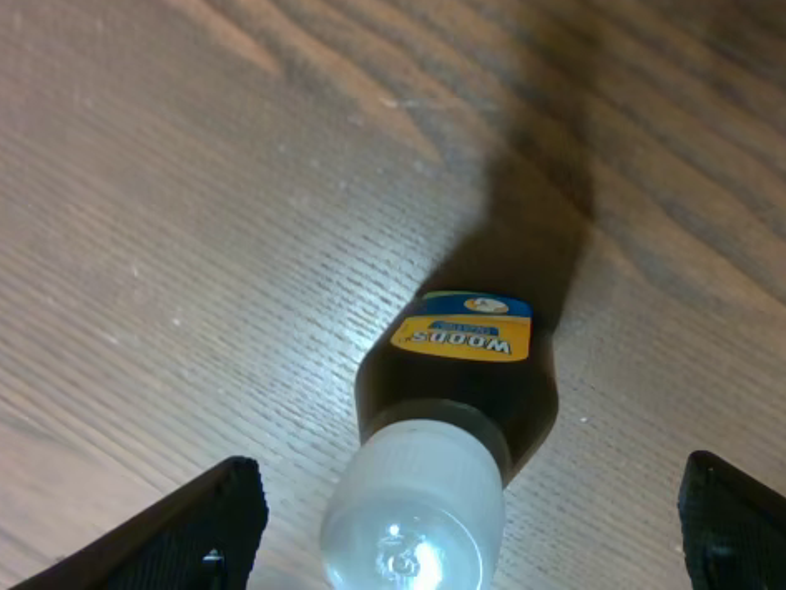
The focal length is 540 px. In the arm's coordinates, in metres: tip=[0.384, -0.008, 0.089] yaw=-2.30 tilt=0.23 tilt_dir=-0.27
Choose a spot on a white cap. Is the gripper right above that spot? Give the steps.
White cap: pixel (414, 517)
Where the gripper would land: (452, 483)
Offset right in the image ≈ -0.004 m
Offset up in the image ≈ 0.002 m
Image right, in the arm's axes = (cos(yaw), sin(yaw)) = (cos(-2.30), sin(-2.30)) = (-0.666, -0.746)
Image up, in the arm's axes = (-sin(yaw), cos(yaw)) = (0.746, -0.666)
Move = offset right * image right + offset up * image up = -0.004 * (-0.666, -0.746) + 0.002 * (0.746, -0.666) = (0.004, 0.002) m
Target = tip + move = (0.384, -0.008) + (0.004, 0.002) = (0.388, -0.006) m
Length of the move = sqrt(0.004^2 + 0.002^2) = 0.004 m
Lined up (within 0.02 m)? 0.004 < 0.02, so yes
